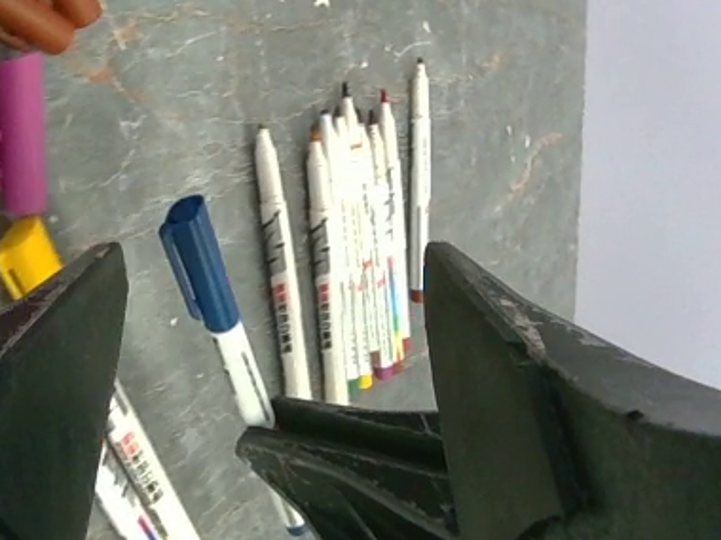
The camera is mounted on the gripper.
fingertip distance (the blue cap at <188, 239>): 5.3 centimetres
